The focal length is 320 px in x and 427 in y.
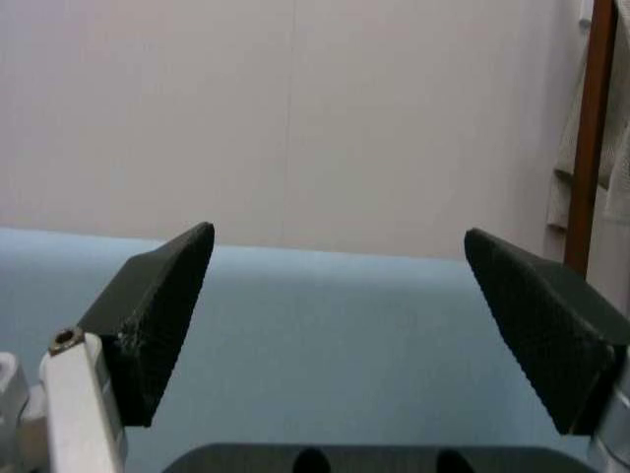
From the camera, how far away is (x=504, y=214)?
3.014ft

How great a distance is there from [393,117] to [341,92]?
14.8cm

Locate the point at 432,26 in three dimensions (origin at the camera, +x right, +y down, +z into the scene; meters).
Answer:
(0.318, -0.417, 0.827)

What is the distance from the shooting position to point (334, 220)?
0.828 m

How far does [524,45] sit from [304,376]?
89.7 centimetres

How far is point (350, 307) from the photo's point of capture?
694 mm

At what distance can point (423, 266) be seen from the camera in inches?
29.70

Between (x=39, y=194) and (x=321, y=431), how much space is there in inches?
28.50

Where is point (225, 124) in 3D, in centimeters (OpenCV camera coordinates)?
(-20.4, -20.4, 75.8)

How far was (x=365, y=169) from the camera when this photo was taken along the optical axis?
0.832 meters

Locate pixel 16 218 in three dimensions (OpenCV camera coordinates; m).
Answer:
(-0.637, -0.034, 0.682)

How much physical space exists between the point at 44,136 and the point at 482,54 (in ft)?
3.542

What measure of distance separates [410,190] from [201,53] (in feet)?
1.914

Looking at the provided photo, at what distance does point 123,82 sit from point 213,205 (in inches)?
10.96

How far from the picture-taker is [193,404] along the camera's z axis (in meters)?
0.641

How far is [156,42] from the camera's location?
713 mm

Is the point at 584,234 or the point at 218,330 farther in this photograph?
the point at 584,234

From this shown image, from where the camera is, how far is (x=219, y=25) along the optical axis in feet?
2.419

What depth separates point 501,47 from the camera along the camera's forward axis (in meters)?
0.869

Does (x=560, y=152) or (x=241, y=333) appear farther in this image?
(x=560, y=152)
